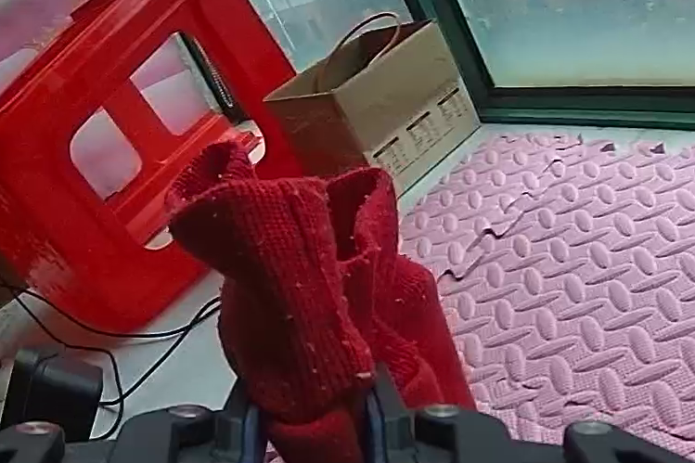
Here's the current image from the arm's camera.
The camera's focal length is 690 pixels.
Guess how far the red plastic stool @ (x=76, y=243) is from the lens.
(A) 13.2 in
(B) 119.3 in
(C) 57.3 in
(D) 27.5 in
(D)

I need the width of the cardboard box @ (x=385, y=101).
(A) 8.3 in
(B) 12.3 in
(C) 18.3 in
(A)

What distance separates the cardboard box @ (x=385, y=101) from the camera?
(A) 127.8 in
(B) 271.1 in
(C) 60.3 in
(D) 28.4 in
(D)

